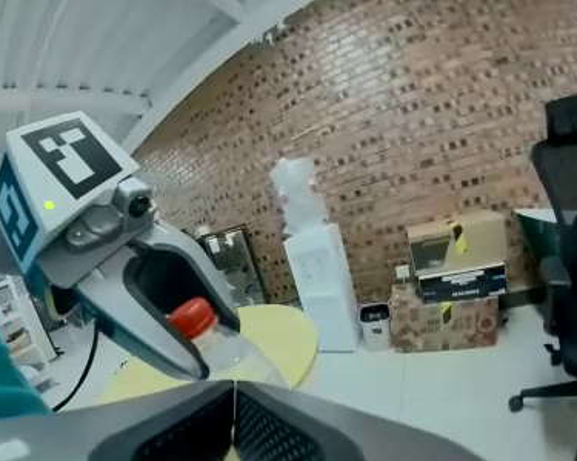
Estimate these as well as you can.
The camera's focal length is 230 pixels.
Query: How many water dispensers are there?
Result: There is one water dispenser.
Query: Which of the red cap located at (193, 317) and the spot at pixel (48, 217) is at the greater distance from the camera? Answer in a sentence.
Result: The red cap located at (193, 317) is farther.
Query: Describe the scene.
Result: A gripper with a black-and-white marker cube holds a clear bottle by a yellow table, with part of another gripper along the bottom edge. Behind it is a brick wall with a white water dispenser, a small bin and stacked boxes. A black office chair stands on the right, on a pale floor.
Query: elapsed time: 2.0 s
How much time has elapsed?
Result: The elapsed time is 2.0 s.
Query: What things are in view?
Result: There are grippers, a bottle, a yellow table, a water dispenser, a small bin, cardboard boxes and an office chair.
